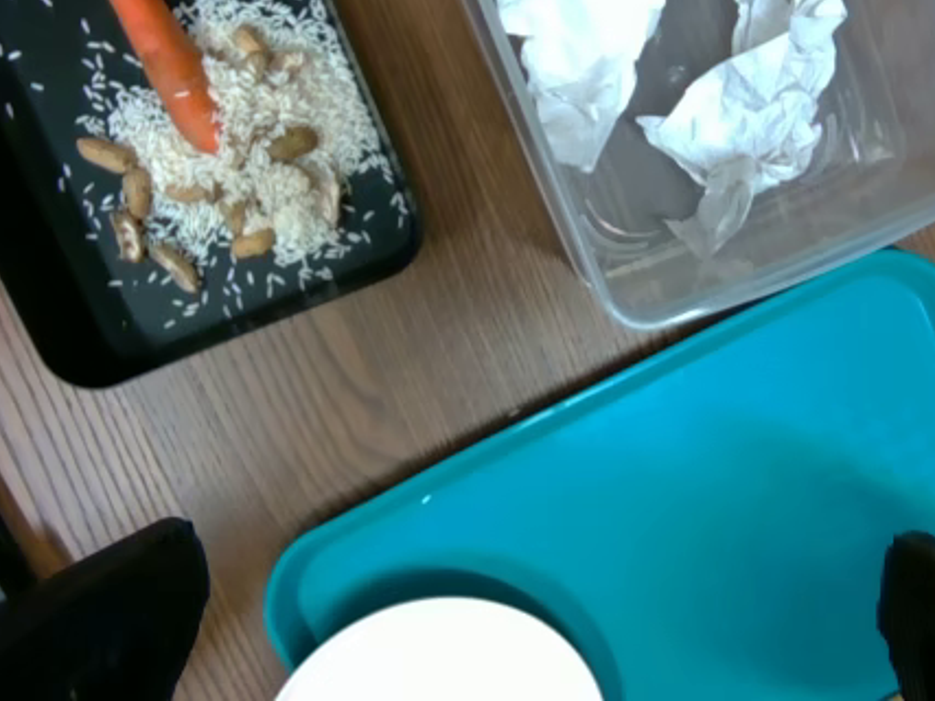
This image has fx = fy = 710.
[request] Please give the three-axis offset from the jaws to the carrot.
[reply] Left: 6.9 in / up: 1.6 in / forward: 10.6 in.
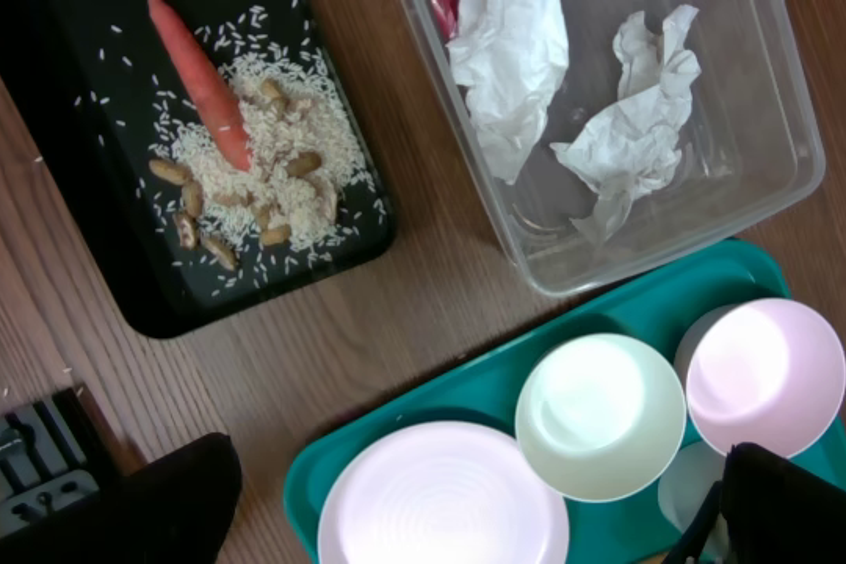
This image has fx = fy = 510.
[request] Please give the three-axis offset from the jaws to the black tray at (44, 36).
[reply] Left: 11.2 in / up: 2.8 in / forward: 11.6 in.
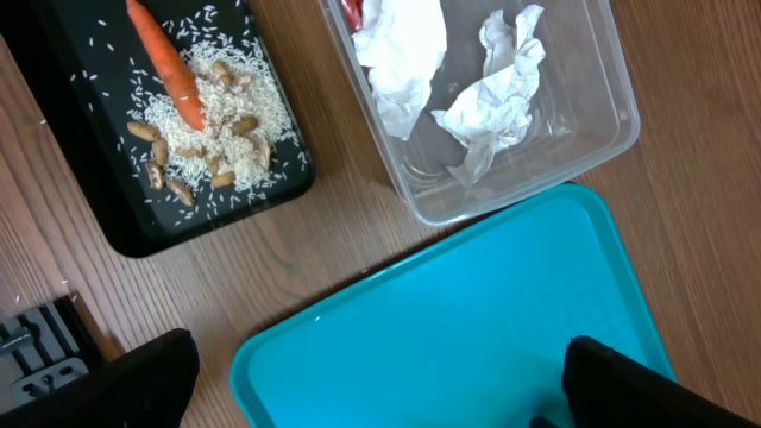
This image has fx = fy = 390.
[request] Please give the three-axis offset from the jaws to the carrot.
[reply] Left: 6.8 in / up: 1.4 in / forward: 10.5 in.
